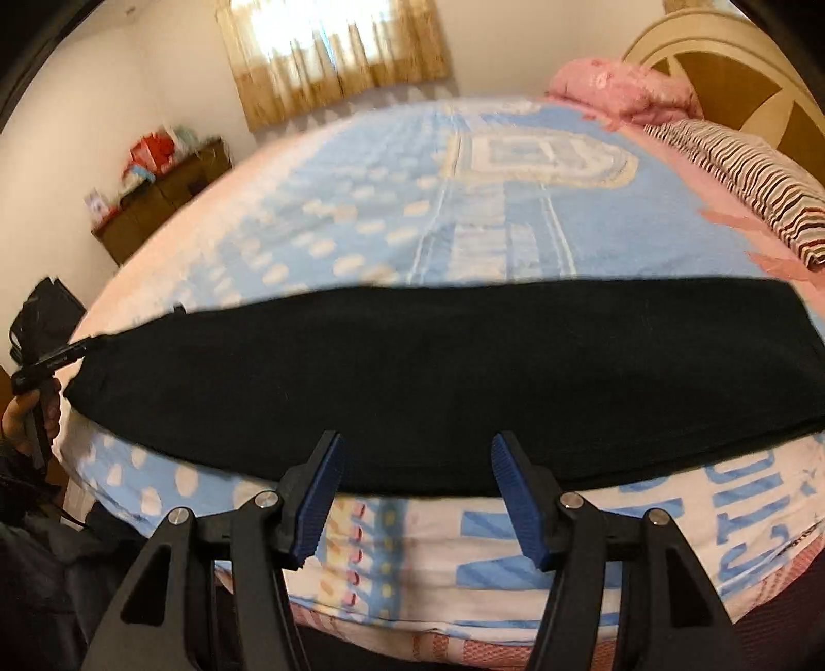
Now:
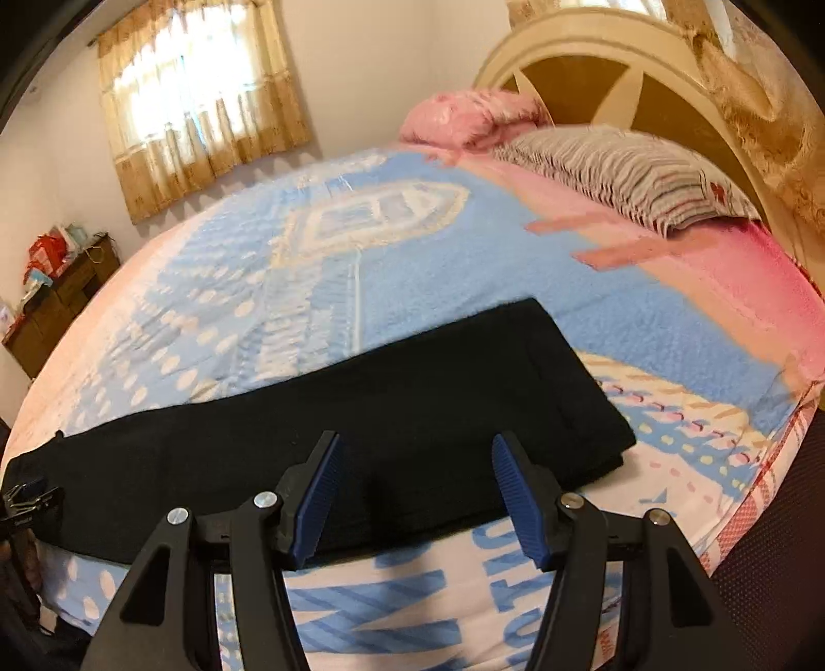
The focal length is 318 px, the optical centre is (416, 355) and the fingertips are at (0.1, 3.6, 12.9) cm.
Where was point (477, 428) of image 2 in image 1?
[717, 377]
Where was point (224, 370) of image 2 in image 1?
[406, 260]
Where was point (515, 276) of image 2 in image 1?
[704, 253]
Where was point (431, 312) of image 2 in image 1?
[642, 259]
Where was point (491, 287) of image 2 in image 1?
[687, 255]
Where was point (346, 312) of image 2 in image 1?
[549, 235]
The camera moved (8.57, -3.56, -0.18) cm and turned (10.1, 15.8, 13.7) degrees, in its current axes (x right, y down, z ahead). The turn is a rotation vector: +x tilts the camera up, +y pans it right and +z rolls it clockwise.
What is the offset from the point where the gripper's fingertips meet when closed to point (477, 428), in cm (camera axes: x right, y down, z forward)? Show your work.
Same point in image 1: (717, 377)
Lens distortion: too large to triangulate
Depth ≈ 14.2 cm
Right of the camera ≈ 2.8 cm
Down from the camera ≈ 3.4 cm
Offset = (right, down, depth) - fingertips = (2.8, 3.4, 14.2) - (0.1, 3.6, 12.9) = (2.7, -0.2, 1.3) cm
Between the fingers? maybe
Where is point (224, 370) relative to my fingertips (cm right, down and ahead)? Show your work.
Same point in image 1: (406, 260)
Lens distortion: too large to triangulate
Depth ≈ 26.3 cm
Right of the camera ≈ -18.3 cm
Down from the camera ≈ 1.4 cm
Offset = (right, down, depth) - fingertips = (-18.3, 1.4, 26.3) - (0.1, 3.6, 12.9) = (-18.4, -2.2, 13.4) cm
Between the fingers? no
